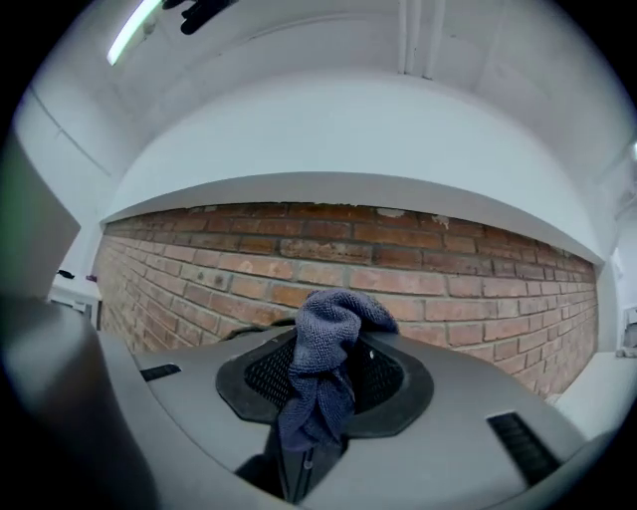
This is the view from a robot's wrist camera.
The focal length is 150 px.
Of the two, the surface at (283, 248) and the cloth near (324, 344), the farther is the surface at (283, 248).
Of the two, the surface at (280, 156) and the surface at (279, 278), the farther is the surface at (279, 278).
Of the two, the surface at (246, 289) and the surface at (360, 131), the farther is the surface at (246, 289).
The segment joining the cloth near (324, 344) and the surface at (245, 183) has a length of 372 mm.
Measured from the camera, the surface at (385, 205) is 330 mm away.
As the crow flies, the surface at (283, 248) to the surface at (280, 156) is 217 mm.
The surface at (245, 183) appears at a camera distance of 315 mm.
Straight-line distance, the surface at (246, 289) to the surface at (360, 131): 468 mm.
